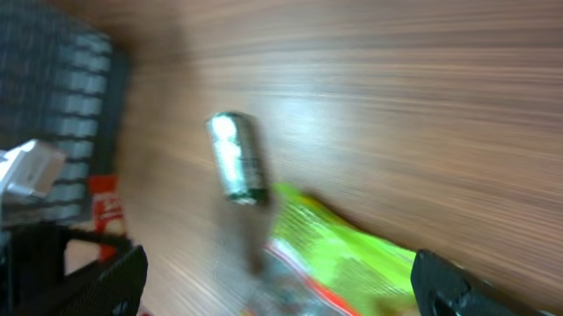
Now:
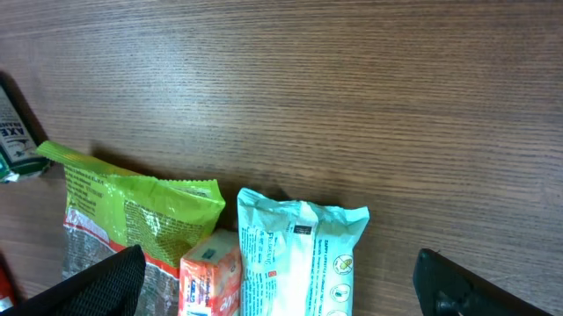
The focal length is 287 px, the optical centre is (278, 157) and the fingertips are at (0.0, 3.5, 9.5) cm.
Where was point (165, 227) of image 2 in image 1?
[378, 288]
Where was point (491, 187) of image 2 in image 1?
out of view
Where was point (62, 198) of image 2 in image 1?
[267, 226]
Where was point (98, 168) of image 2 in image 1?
[321, 215]
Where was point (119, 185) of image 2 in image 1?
[339, 236]
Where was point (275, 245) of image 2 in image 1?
out of view
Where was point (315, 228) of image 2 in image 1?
out of view
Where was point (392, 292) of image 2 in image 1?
out of view
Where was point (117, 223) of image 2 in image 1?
[325, 266]
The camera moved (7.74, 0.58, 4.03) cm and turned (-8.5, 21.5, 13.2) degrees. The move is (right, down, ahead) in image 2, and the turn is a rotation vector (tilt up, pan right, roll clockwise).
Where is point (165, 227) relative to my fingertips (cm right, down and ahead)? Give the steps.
Match in image 1: (378, 288)
Lens distortion: small
Corrected for the turn = (378, 288) rotated by (8.5, -21.5, -13.2) degrees = (285, 221)
Parallax in x = 285 - 165 = 120 px
Pixels from centre = 285 - 278 = 7 px
Depth = (focal length × move right - pixels from centre × move ahead) / parallax = (287 × 7.74 - 7 × 4.03) / 120 = (2221.38 - 28.21) / 120 = 2193.17 / 120 = 18.3 cm
Right of the camera = (x - centre x) × depth / focal length = (165 - 278) × 18.3 / 287 = -7.2 cm
Down from the camera = (y - centre y) × depth / focal length = (227 - 157) × 18.3 / 287 = 4.5 cm
Offset = (right, down, depth) - fingertips = (-7.2, 4.5, 18.3) - (0.0, 3.5, 9.5) = (-7.2, 1.0, 8.8) cm
If I closed now, would that point be between the fingertips? no
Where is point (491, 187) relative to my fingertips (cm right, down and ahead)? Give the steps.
Match in image 1: out of view, so can't triangulate
Estimated depth ≈ 16.6 cm
Right of the camera ≈ 12.5 cm
Down from the camera ≈ 1.8 cm
Offset = (right, down, depth) - fingertips = (12.5, 1.8, 16.6) - (0.0, 3.5, 9.5) = (12.5, -1.7, 7.1) cm
If I closed now, would that point be between the fingertips? no
